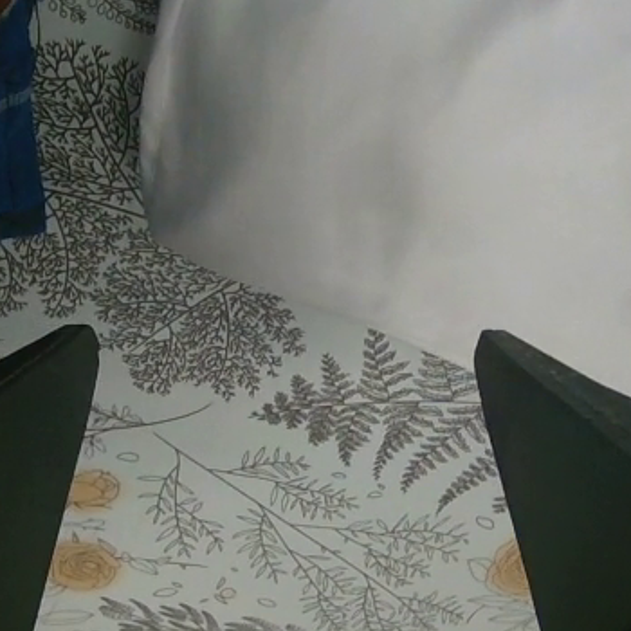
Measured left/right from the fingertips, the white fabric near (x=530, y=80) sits 6.3 centimetres right.
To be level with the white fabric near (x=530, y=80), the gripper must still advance 7.0 centimetres.
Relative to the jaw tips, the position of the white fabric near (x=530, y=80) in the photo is higher.
